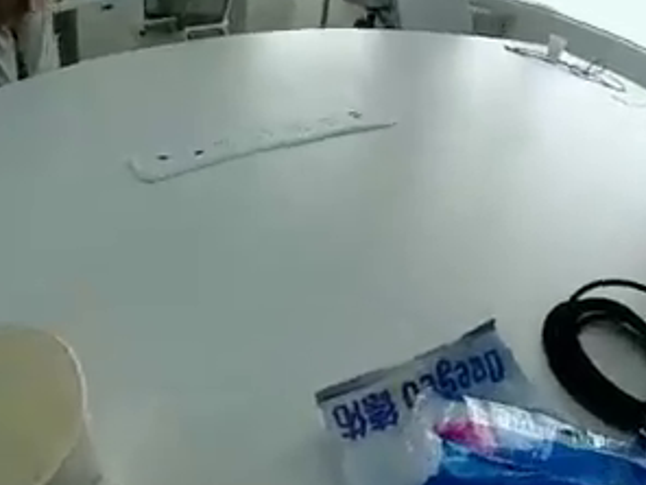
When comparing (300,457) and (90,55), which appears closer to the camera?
(300,457)

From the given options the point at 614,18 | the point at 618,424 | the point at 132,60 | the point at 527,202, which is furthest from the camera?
the point at 614,18

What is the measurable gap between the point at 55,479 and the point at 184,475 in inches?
3.39

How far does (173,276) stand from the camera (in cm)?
27.4

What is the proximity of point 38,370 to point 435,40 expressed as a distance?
1267 mm

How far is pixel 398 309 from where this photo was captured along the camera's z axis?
26.2 centimetres

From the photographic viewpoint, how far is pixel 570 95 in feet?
2.916

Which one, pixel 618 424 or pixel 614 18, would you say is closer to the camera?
pixel 618 424

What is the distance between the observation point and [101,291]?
0.845ft

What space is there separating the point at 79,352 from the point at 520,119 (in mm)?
633

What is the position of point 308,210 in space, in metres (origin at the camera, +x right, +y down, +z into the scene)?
(-0.011, -0.024, 0.345)

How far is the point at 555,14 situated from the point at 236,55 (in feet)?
7.398

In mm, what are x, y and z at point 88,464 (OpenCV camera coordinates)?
(-69, 59, 108)

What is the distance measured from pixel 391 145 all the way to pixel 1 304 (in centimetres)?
38.1

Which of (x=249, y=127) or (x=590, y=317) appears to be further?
(x=249, y=127)

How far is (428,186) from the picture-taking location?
0.395m

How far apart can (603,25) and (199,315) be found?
2719 millimetres

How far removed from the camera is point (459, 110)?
609 millimetres

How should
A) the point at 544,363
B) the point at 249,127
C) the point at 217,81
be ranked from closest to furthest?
the point at 544,363 → the point at 249,127 → the point at 217,81

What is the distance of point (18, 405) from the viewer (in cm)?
13.1

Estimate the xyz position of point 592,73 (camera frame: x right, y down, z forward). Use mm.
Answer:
(902, -633, 1329)

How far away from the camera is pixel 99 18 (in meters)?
2.454

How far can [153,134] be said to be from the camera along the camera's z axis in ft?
1.503
